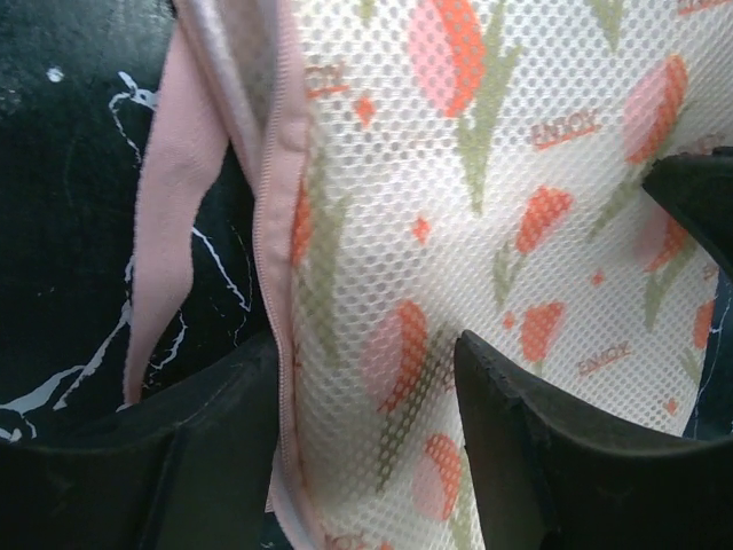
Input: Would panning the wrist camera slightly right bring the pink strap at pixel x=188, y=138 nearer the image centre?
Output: no
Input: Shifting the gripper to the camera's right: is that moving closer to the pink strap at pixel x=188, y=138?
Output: no
